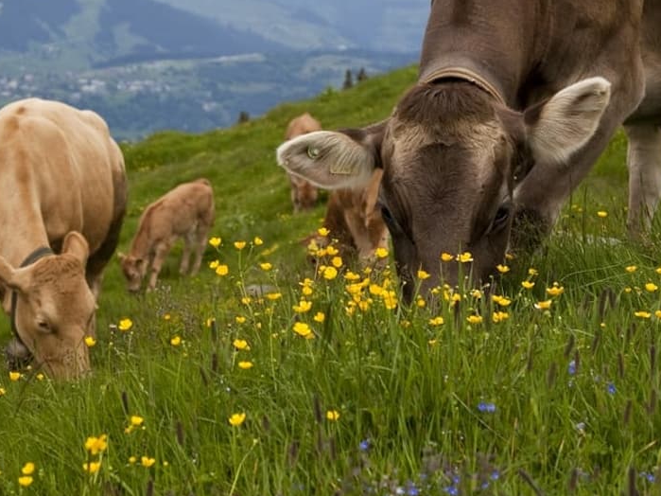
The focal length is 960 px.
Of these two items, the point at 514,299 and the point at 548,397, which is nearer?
the point at 548,397

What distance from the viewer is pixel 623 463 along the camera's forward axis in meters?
2.74

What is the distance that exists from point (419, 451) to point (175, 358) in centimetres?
134

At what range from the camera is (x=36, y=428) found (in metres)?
3.55

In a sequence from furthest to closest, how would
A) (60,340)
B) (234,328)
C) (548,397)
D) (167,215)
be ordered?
1. (167,215)
2. (60,340)
3. (234,328)
4. (548,397)

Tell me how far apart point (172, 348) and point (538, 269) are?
2.29 metres

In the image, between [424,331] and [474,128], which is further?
[474,128]

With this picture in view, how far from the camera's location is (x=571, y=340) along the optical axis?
11.9ft

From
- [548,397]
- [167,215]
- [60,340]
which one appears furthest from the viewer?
[167,215]

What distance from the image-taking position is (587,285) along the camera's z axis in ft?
15.9

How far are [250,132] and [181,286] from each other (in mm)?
26641

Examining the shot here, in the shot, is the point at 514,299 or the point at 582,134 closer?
the point at 514,299

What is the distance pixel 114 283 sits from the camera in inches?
876

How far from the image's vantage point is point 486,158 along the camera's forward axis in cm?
526

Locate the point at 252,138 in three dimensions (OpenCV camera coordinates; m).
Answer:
(-2.98, -4.15, 36.46)

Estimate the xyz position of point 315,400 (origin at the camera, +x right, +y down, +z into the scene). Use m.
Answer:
(-0.04, 0.44, 2.80)

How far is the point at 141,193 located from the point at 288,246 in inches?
547

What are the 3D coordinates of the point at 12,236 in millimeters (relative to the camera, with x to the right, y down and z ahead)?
(-3002, -112, 9021)

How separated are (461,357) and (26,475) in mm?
1505

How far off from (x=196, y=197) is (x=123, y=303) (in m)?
9.85

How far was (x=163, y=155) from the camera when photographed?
122ft

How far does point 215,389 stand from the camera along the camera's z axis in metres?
3.37

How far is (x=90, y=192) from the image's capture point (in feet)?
37.0
